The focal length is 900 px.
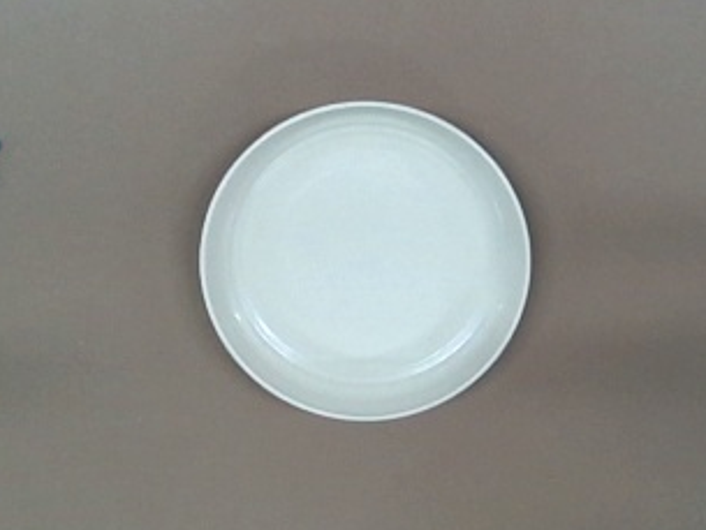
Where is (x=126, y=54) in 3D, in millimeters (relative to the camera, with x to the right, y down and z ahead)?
(-133, -124, 533)

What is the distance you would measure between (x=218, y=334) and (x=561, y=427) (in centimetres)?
23.0

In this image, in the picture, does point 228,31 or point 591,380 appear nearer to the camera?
point 228,31

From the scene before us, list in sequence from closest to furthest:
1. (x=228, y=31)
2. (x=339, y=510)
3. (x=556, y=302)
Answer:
(x=228, y=31) → (x=556, y=302) → (x=339, y=510)

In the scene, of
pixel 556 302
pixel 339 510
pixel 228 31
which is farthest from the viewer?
pixel 339 510

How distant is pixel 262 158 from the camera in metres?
0.530

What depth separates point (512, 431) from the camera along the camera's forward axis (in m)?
0.587

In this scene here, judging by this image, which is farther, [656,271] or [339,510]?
[339,510]

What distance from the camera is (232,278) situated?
0.555 metres

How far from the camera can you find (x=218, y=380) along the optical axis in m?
0.585

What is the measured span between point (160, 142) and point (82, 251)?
86 mm

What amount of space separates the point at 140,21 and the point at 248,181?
0.112 meters

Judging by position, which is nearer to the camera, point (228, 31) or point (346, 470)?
point (228, 31)

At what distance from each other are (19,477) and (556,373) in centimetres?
36.1

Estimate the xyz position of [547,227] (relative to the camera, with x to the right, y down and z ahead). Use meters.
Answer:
(0.121, -0.023, 0.552)

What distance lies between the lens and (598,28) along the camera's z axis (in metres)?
0.519

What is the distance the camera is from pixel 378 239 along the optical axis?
55.3cm

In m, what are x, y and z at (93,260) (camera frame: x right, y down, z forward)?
(-0.160, -0.003, 0.567)

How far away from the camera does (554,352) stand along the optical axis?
57.2 centimetres

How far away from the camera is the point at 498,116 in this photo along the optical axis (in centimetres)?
53.5

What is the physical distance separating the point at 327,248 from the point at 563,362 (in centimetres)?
16.9

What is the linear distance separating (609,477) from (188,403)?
283 mm

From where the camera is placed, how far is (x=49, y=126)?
54.6 cm
